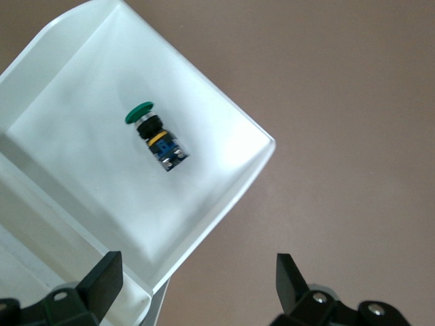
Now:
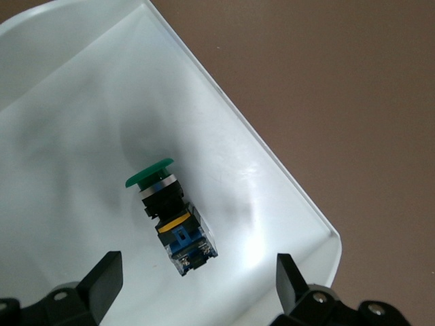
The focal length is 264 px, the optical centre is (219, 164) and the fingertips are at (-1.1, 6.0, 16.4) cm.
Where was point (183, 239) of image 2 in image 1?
[165, 148]
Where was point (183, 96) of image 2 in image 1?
[155, 62]
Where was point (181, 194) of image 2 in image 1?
[160, 123]
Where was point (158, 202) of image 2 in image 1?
[145, 128]
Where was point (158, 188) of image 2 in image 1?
[144, 119]
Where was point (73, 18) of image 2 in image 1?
[74, 24]
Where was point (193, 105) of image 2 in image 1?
[162, 67]
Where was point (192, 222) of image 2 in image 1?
[168, 137]
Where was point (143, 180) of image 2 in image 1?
[134, 115]
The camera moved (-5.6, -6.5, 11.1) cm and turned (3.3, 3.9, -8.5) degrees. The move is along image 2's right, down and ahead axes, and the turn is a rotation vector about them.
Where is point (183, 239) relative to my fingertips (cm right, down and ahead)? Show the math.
In image 1: (165, 148)
Lens distortion: small
Without the rotation = (165, 148) rotated by (-3.3, -3.9, 8.5) degrees = (148, 154)
Parallax in y = 154 - 239 = -85 px
Pixels from centre = 154 - 164 = -10 px
Depth = (focal length * move down - pixels from centre * move ahead) / parallax = (264 * (-6.5) - (-10) * 11.1) / (-85) = (-1716 - (-111)) / (-85) = -1605 / (-85) = 18.9 cm
Right of the camera = (x - centre x) * depth / focal length = (183 - 219) * 18.9 / 264 = -2.6 cm
Down from the camera = (y - centre y) * depth / focal length = (239 - 164) * 18.9 / 264 = 5.4 cm
From the fingertips = (right, down, depth) - fingertips = (-2.6, 5.4, 18.9) - (-1.1, 6.0, 16.4) = (-1.5, -0.6, 2.5) cm
Is that point where the fingertips would close? no
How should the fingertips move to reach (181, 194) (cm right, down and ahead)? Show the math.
In image 1: (160, 123)
Lens distortion: small
Without the rotation = (160, 123) rotated by (-3.3, -3.9, 8.5) degrees = (147, 128)
Parallax in y = 128 - 194 = -66 px
Pixels from centre = 128 - 164 = -36 px
Depth = (focal length * move down - pixels from centre * move ahead) / parallax = (264 * (-6.5) - (-36) * 11.1) / (-66) = (-1716 - (-399.6)) / (-66) = -1316.4 / (-66) = 19.9 cm
Right of the camera = (x - centre x) * depth / focal length = (181 - 219) * 19.9 / 264 = -2.9 cm
Down from the camera = (y - centre y) * depth / focal length = (194 - 164) * 19.9 / 264 = 2.3 cm
From the fingertips = (right, down, depth) - fingertips = (-2.9, 2.3, 19.9) - (-1.1, 6.0, 16.4) = (-1.8, -3.7, 3.5) cm
Is that point where the fingertips would close? no
